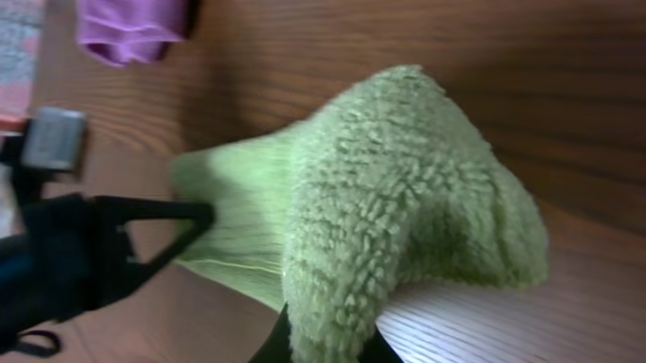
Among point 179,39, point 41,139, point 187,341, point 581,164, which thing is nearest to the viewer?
point 581,164

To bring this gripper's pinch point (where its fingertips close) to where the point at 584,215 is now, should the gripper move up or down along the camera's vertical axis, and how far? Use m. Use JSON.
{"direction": "up", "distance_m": 0.021}

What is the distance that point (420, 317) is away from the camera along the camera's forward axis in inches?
6.44

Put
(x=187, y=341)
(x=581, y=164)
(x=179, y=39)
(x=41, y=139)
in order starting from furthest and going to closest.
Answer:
(x=179, y=39) > (x=187, y=341) > (x=41, y=139) > (x=581, y=164)

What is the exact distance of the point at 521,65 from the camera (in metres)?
0.14

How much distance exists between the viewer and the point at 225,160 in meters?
0.24

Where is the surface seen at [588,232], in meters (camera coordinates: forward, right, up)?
(0.128, 0.106, -0.021)

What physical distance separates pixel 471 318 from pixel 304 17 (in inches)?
8.08

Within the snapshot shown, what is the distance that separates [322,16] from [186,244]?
0.603 feet

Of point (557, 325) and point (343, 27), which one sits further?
point (343, 27)

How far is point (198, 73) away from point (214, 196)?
4.66 inches

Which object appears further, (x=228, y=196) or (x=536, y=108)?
(x=228, y=196)

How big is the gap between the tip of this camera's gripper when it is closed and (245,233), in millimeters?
147

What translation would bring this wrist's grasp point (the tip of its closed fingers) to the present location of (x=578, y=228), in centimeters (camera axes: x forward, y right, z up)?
(3.5, 10.4, 1.5)

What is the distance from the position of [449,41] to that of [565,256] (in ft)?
0.37

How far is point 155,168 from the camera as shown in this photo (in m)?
0.32

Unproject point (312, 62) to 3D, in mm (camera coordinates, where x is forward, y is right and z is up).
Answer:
(215, -5, 78)

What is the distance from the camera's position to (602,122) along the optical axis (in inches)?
5.03

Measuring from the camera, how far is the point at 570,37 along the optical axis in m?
0.14

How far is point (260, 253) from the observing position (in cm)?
22.5

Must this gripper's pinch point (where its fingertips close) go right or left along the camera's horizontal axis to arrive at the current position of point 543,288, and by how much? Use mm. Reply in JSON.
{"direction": "right", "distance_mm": 94}

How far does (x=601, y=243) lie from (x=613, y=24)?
0.09 meters

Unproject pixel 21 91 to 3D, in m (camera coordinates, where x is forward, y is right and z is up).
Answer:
(0.767, -0.705, 0.210)

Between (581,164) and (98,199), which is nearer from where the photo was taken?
(581,164)

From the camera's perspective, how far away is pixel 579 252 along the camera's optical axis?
12.9cm

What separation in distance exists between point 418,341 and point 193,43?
1.032 ft

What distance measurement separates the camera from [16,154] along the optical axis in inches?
7.70
